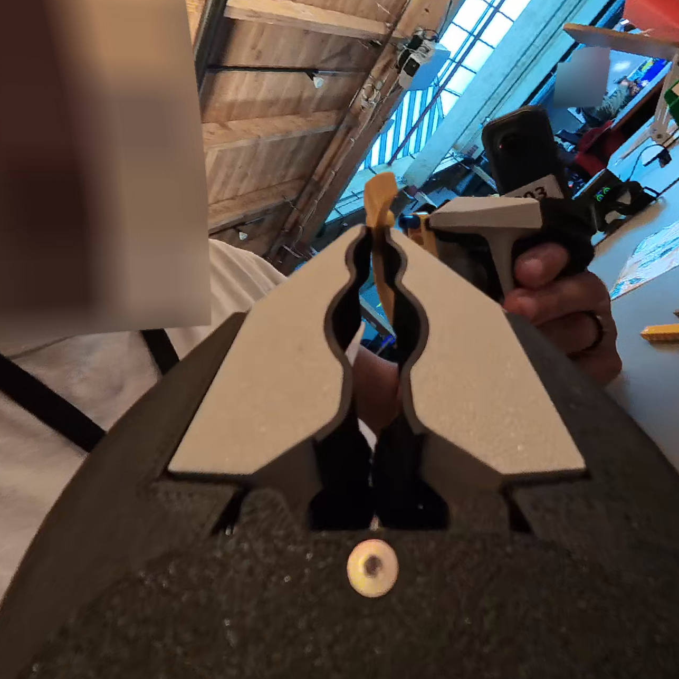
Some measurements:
how far is it the surface at <294, 124> to the surface at <666, 163>
(in centimeters) Just the number.
451.5
From the camera, how far is the surface at <413, 288>? (in centimeters) Just the number.
10.1
Find which of the surface at <294, 124> and the surface at <286, 327> lies farther from the camera.
surface at <294, 124>
Depth of the surface at <339, 398> from the viewer? (in centimeters) Just the number.
7.8
What distance is the surface at <360, 468> from the camera at? (in centimeters) Just the number.
32.6
Distance from the surface at <360, 468> to the surface at <413, 288>? (in centimeters) Just the number.
24.7
